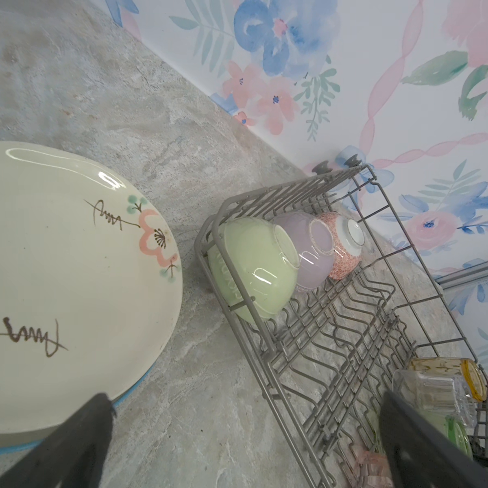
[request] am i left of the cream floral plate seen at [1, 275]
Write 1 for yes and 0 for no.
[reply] 0
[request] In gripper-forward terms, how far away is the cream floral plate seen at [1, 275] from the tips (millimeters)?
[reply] About 102 mm along the axis.
